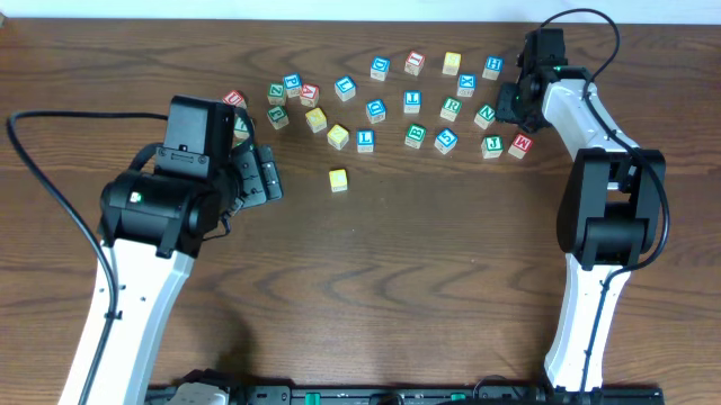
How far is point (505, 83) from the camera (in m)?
0.913
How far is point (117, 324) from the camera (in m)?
0.394
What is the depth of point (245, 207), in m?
0.603
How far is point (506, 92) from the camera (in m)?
0.914
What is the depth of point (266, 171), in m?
0.616
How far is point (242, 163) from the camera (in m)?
0.594
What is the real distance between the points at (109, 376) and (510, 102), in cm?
76.1
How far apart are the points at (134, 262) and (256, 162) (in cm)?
21.8
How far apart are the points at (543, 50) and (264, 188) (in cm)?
48.7
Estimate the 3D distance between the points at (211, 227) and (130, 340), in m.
0.118
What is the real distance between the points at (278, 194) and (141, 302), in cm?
24.8
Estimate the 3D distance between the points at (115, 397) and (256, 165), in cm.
29.0
